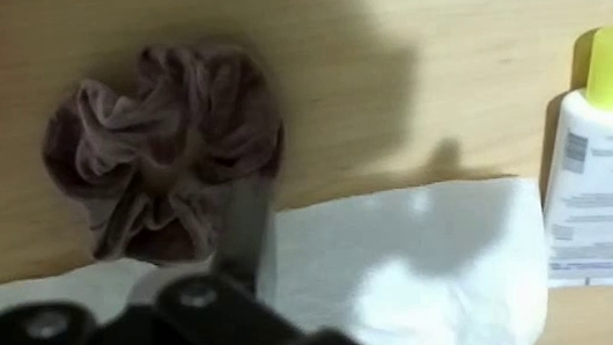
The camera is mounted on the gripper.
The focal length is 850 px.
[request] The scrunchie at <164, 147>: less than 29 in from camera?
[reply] Yep
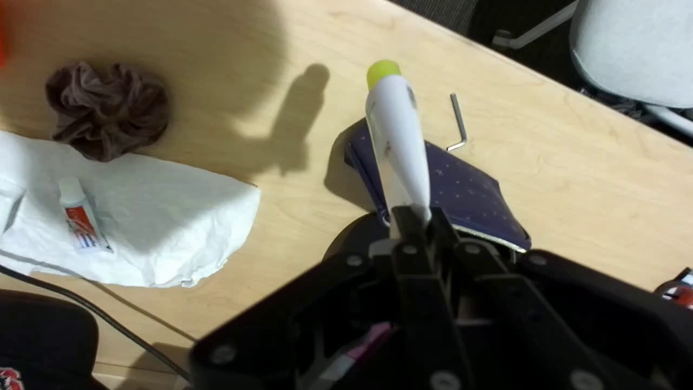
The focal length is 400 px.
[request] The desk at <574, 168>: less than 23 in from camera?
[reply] Yep
